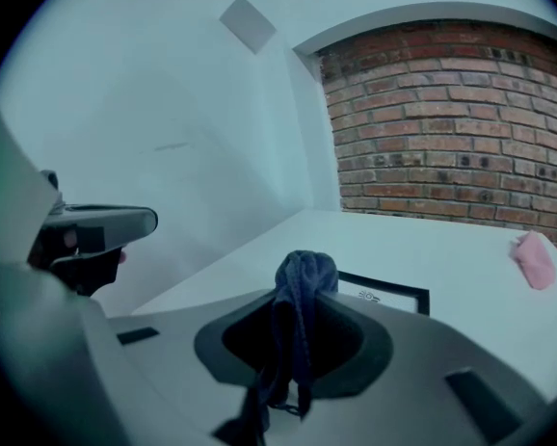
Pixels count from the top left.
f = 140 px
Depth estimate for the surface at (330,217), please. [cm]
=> Its depth is about 42.8 cm.
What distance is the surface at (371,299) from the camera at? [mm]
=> About 150 mm.
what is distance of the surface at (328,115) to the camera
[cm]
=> Close to 50.8 cm.
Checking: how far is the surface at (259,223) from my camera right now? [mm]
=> 552 mm.
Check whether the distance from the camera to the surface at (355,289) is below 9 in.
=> yes
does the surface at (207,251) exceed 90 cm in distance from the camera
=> no
